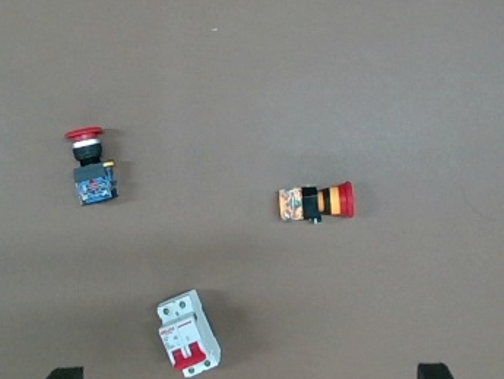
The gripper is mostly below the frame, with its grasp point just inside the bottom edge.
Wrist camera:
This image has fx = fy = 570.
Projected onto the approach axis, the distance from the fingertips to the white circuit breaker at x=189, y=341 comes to 36.6 cm.
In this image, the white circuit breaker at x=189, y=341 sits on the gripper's left.
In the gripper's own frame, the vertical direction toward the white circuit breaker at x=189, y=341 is down.
